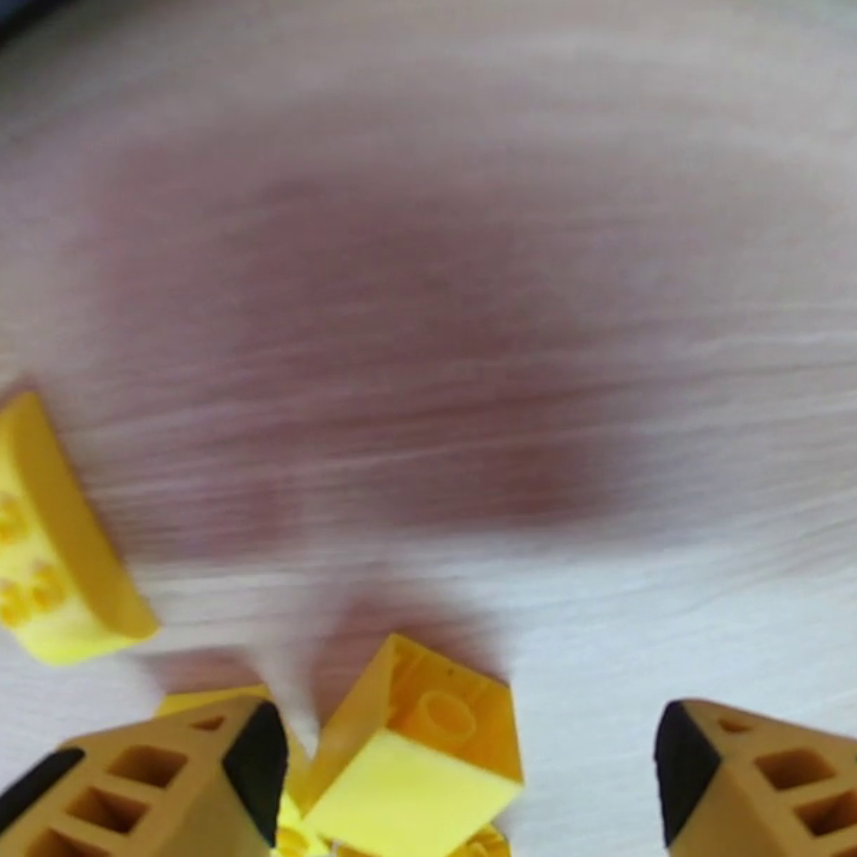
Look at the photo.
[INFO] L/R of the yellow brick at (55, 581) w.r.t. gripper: left
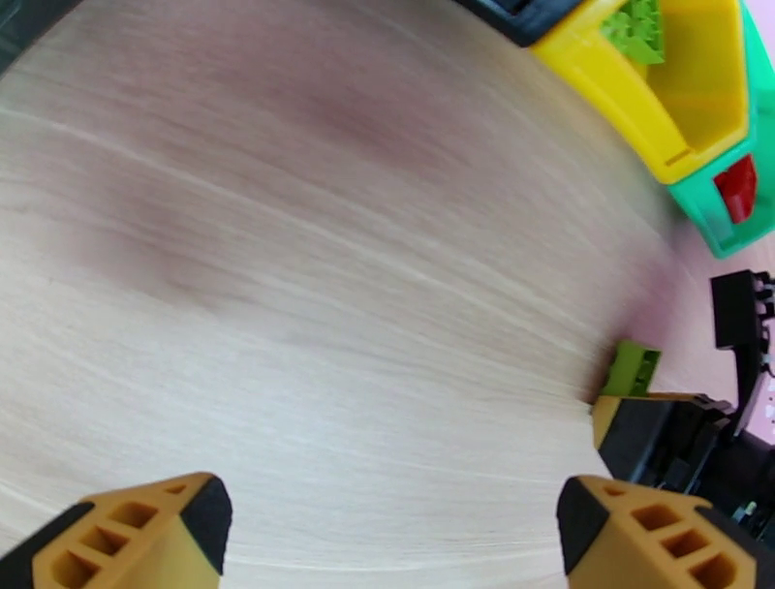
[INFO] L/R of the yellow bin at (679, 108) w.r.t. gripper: right
